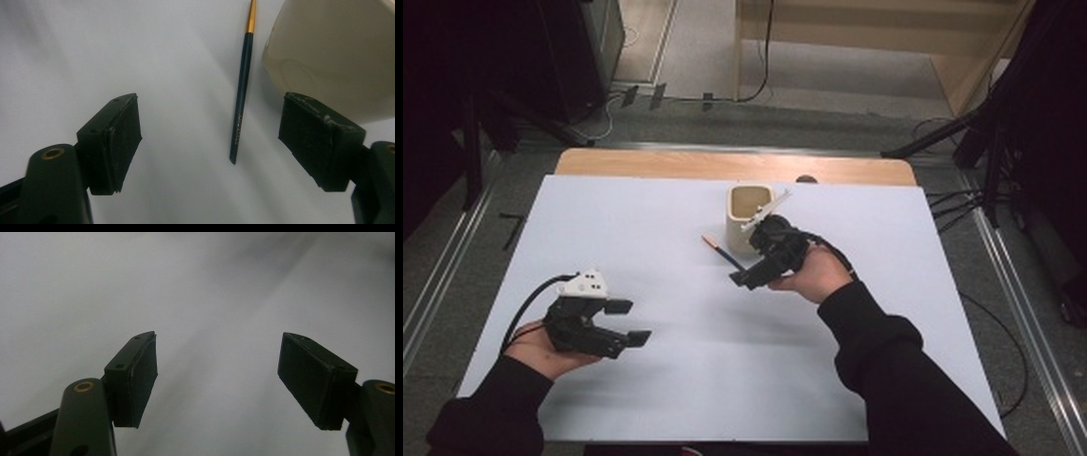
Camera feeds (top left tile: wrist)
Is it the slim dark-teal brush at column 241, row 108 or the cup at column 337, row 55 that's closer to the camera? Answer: It looks like the cup is nearer.
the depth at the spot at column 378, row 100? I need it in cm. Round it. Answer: The depth is 9 cm.
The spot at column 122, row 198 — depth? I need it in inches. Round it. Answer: It's roughly 6 in from the lens.
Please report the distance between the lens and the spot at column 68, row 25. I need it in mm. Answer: Roughly 198 mm from the viewpoint.
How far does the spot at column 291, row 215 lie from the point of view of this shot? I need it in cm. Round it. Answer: Roughly 15 cm from the viewpoint.
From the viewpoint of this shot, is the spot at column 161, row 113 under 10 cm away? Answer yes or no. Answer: No.
